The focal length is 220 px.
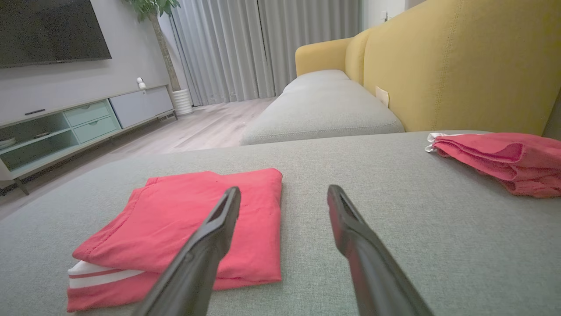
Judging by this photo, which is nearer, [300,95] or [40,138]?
[300,95]

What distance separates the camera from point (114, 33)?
2484mm

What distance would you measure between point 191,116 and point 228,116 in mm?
825

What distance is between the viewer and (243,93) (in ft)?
12.80

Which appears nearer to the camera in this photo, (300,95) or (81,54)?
(300,95)

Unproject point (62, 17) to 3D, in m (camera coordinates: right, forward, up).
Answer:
(-2.044, 1.873, 1.477)

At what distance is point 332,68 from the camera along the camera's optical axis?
2.62 meters

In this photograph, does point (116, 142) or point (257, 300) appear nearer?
point (257, 300)

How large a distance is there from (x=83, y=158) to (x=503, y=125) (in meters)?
2.92

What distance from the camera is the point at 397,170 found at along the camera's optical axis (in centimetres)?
31.5

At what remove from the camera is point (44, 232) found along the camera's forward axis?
322 mm

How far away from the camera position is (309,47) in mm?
2655

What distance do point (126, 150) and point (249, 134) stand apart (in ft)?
6.37

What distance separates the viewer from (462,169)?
297 millimetres

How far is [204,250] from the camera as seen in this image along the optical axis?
7.0cm

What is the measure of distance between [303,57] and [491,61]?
253.4 cm

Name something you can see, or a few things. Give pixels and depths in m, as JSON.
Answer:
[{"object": "low cabinet", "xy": [87, 119], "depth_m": 1.887}, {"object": "dark television", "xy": [48, 30], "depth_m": 1.764}]

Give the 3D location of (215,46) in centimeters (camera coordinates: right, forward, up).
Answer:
(-109.1, 359.5, 216.9)
